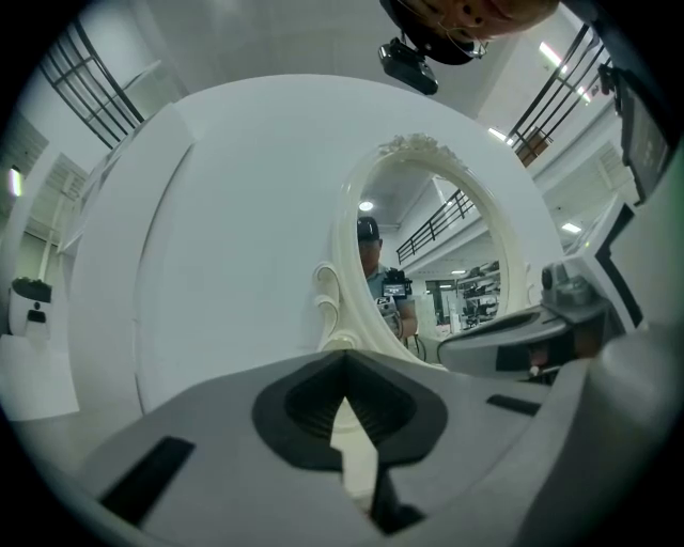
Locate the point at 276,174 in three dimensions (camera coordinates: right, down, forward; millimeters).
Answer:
(-196, -285, 404)

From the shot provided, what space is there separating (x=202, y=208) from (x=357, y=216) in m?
0.480

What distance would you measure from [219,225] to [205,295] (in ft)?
0.625

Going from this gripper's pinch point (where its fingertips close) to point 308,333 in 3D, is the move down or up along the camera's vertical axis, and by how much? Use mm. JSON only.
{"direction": "down", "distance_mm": 71}

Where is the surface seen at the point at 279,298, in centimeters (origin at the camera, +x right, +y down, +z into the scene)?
(-13.7, 5.5, 32.8)

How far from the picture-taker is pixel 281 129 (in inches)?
18.10

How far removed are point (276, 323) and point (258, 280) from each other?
0.104m

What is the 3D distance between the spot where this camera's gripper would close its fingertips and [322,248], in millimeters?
274

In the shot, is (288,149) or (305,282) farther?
(288,149)

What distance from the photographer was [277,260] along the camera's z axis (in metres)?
0.348

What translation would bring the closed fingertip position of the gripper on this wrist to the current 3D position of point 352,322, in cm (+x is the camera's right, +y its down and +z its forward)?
(0.6, 2.9, 15.2)

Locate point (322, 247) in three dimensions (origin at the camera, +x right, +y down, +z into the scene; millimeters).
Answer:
(-49, -57, 356)

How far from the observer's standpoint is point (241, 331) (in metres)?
0.307

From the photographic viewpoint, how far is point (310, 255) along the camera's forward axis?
1.150 feet

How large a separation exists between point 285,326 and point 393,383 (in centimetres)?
29.7

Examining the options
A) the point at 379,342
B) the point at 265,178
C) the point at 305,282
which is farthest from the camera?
the point at 265,178

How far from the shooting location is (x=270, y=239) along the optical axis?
0.359 meters

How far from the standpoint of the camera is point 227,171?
420 mm

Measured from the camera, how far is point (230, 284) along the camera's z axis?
33.3 cm

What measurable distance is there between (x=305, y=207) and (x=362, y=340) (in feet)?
1.070

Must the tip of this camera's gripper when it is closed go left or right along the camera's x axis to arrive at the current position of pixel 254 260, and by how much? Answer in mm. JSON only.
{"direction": "left", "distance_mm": 215}

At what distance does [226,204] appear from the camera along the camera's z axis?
38.6 cm

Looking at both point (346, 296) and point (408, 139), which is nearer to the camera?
point (346, 296)

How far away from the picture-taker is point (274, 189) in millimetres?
392

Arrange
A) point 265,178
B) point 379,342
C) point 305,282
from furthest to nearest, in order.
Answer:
point 265,178, point 305,282, point 379,342

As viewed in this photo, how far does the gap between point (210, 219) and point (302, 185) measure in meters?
0.291
